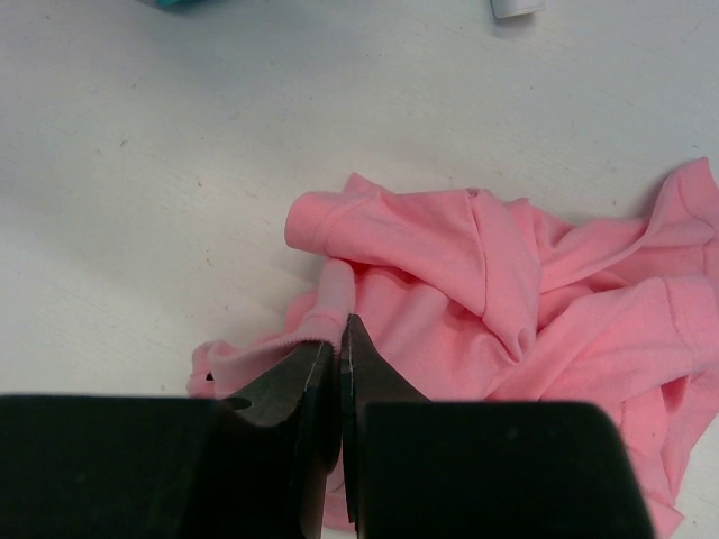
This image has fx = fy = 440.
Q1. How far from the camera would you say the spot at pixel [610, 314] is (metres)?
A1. 0.224 m.

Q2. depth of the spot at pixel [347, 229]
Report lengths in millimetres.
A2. 215 mm.

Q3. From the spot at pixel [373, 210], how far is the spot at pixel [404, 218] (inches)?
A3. 0.6 in.

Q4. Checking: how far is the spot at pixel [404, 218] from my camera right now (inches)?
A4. 8.7 in.

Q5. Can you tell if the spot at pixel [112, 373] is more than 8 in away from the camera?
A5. Yep.

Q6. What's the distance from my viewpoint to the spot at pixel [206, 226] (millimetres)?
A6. 302 mm.

